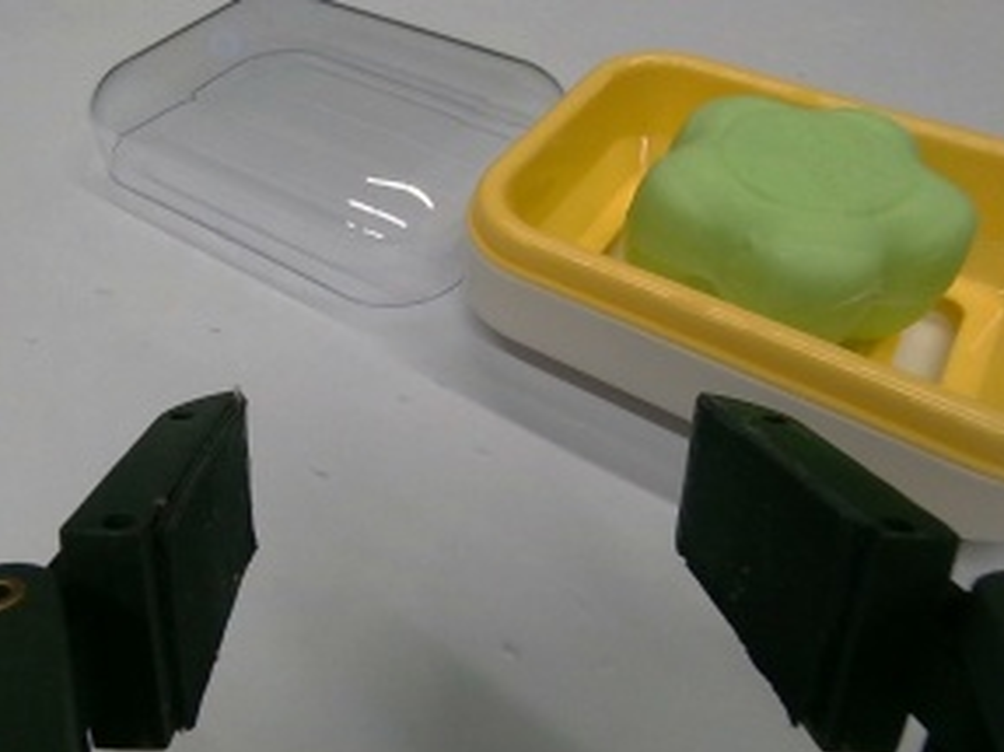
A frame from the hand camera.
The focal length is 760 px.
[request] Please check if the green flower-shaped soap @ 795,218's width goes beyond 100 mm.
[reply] no
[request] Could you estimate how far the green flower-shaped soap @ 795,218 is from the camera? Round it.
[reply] 14 cm
